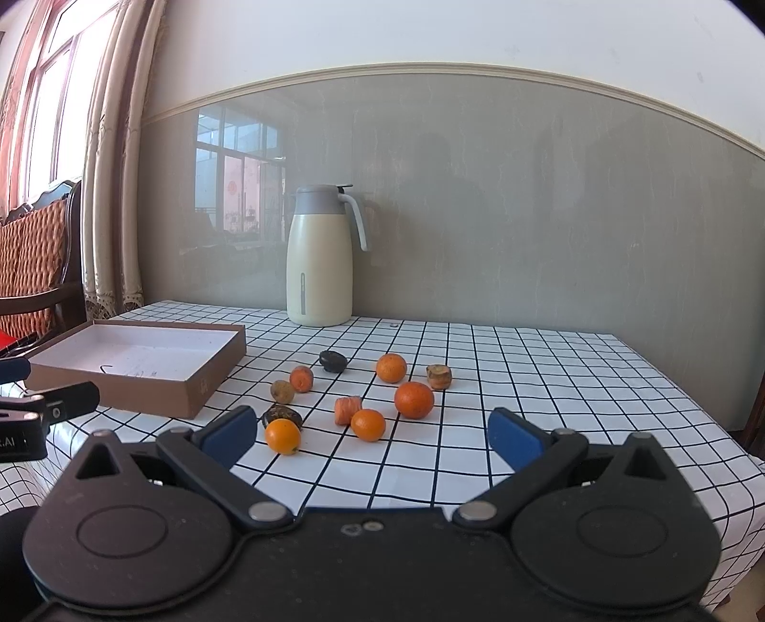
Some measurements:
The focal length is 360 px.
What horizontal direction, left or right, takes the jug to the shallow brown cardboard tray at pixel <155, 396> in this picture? left
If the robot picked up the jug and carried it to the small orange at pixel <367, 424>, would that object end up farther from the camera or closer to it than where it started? closer
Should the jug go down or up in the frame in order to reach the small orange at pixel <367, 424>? down
